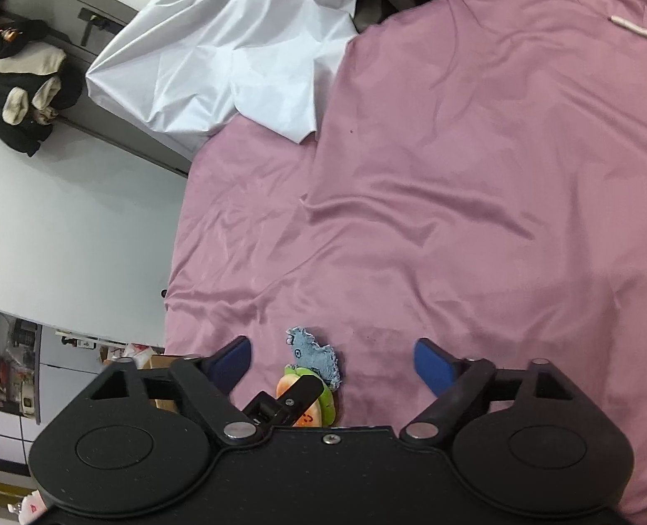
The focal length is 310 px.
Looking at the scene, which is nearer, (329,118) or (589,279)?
(589,279)

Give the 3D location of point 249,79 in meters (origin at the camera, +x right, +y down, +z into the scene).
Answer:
(-0.129, -0.317, 0.459)

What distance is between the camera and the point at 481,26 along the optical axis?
21.3 centimetres

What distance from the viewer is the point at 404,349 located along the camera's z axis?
0.670 feet

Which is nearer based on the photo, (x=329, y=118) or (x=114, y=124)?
(x=329, y=118)

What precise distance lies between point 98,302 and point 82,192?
504 mm

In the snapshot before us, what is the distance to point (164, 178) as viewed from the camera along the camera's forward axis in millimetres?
1422

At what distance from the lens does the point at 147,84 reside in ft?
1.675

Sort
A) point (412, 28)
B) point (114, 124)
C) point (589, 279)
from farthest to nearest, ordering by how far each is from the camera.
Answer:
point (114, 124) > point (412, 28) > point (589, 279)

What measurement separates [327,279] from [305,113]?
19.6cm

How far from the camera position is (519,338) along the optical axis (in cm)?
15.2

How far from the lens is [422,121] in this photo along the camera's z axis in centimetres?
24.0

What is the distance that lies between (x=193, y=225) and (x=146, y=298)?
3.295ft

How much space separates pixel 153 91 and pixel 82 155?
949 mm

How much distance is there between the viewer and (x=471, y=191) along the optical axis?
19.2 centimetres

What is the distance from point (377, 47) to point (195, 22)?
490 mm

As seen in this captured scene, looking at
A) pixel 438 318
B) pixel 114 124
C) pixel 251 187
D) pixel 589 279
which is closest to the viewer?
pixel 589 279

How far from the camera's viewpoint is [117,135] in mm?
1155

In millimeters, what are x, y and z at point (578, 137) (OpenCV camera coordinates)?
(181, -90, 152)

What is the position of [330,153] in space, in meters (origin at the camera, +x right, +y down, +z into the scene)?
(0.007, -0.111, 0.302)

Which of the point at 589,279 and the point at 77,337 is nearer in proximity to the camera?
the point at 589,279

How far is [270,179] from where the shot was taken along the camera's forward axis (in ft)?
1.225

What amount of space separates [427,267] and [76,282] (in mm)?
1390
